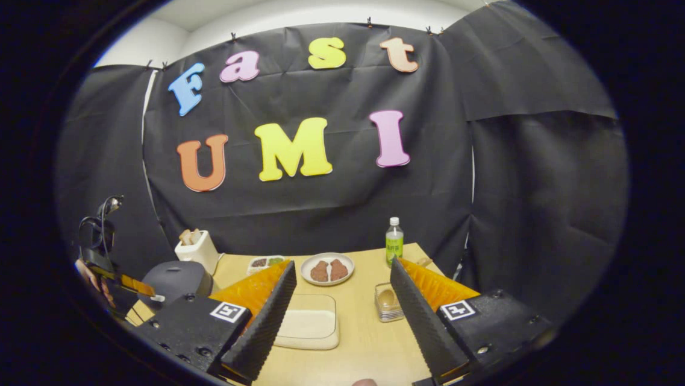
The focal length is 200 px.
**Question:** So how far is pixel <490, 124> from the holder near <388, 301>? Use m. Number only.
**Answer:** 0.981

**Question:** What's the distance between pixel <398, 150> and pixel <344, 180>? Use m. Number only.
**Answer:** 0.315

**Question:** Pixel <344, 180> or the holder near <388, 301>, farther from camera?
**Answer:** pixel <344, 180>

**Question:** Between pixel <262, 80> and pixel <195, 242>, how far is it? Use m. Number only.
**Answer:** 0.914

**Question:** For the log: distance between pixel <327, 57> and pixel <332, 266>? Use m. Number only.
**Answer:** 1.141

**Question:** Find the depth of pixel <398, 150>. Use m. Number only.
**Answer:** 0.904

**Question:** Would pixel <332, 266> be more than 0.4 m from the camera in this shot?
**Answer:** Yes

